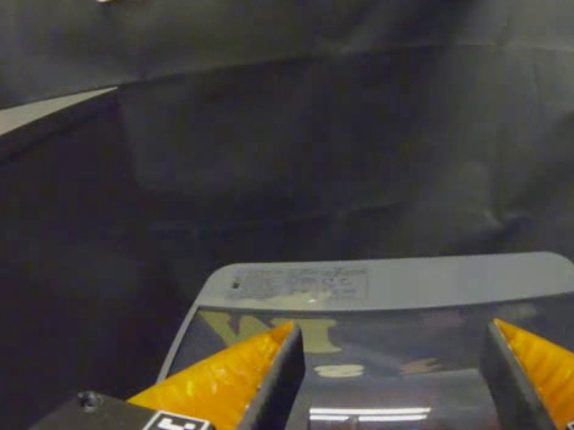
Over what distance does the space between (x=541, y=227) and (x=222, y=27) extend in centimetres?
69.1

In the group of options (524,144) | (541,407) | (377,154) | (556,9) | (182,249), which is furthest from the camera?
(182,249)

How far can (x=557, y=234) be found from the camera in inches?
23.05

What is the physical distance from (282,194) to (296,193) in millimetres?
28

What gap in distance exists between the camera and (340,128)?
0.654 metres

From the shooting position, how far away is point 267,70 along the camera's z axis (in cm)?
60.5

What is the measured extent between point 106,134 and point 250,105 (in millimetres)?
369

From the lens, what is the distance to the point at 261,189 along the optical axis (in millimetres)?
740

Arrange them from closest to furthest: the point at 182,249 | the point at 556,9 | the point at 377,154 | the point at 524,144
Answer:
1. the point at 556,9
2. the point at 524,144
3. the point at 377,154
4. the point at 182,249

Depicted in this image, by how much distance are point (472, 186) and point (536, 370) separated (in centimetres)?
63.4

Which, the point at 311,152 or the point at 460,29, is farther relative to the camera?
the point at 311,152

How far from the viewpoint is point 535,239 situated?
62.0cm

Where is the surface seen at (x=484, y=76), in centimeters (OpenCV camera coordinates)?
(31.4, -26.2, 54.5)

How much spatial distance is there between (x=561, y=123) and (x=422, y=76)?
253 mm

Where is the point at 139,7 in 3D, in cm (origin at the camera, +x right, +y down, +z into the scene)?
(-28.9, -38.6, 55.6)

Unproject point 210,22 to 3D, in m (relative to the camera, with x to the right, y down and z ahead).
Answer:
(-0.148, -0.348, 0.565)

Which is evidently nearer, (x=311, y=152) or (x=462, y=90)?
(x=462, y=90)

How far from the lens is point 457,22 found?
1.684ft

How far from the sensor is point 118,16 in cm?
56.7

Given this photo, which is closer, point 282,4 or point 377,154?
point 282,4

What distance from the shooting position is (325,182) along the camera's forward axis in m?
0.717

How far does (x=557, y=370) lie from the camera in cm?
9.2

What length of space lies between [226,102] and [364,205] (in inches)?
13.23
